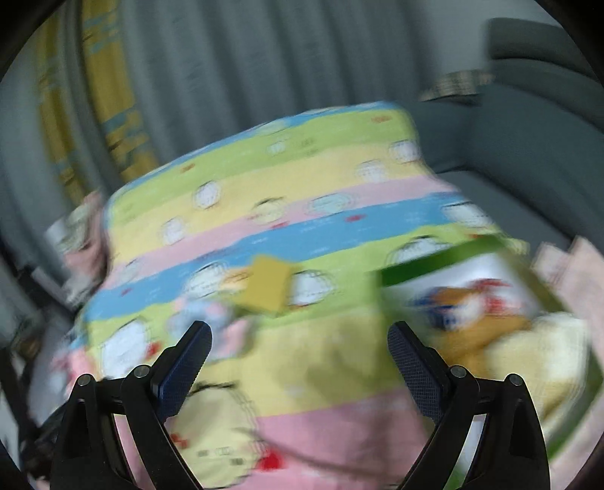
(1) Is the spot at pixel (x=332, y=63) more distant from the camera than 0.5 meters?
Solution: yep
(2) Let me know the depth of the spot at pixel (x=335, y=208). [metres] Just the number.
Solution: 0.504
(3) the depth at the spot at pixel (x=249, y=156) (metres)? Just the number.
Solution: 0.571
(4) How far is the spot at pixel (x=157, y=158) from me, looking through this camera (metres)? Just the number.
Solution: 0.832
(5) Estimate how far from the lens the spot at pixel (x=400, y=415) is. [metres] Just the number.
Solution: 0.177
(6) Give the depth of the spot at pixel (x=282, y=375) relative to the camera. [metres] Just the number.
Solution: 0.252
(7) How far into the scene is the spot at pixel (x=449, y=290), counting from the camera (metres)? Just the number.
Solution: 0.223
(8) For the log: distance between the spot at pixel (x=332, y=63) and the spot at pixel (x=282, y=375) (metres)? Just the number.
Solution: 1.137
